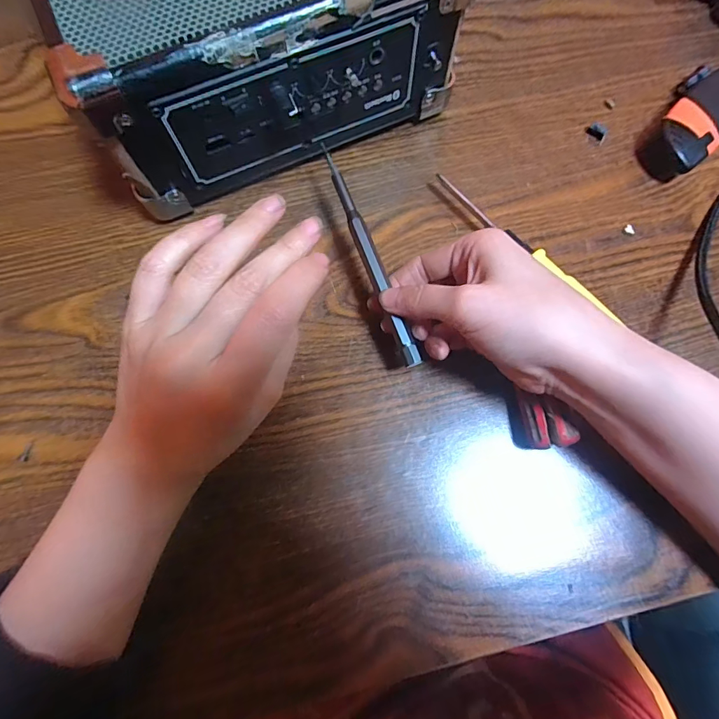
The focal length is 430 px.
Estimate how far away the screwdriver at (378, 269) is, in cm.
24.3
